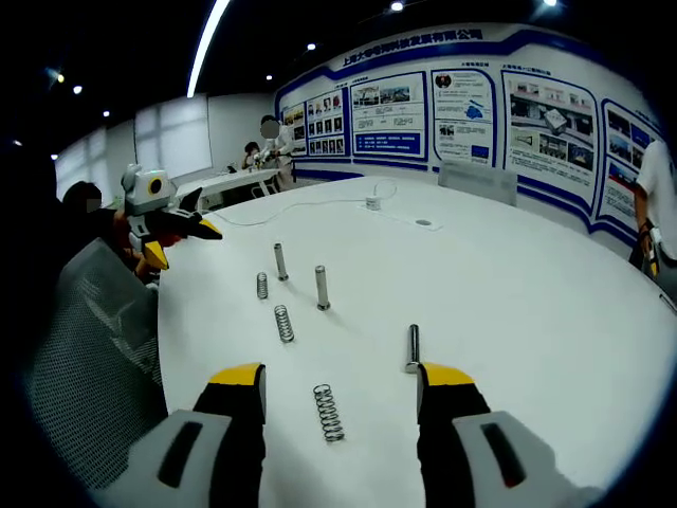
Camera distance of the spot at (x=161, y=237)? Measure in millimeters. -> Somewhere near 277 mm.
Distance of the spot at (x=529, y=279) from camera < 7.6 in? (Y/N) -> N
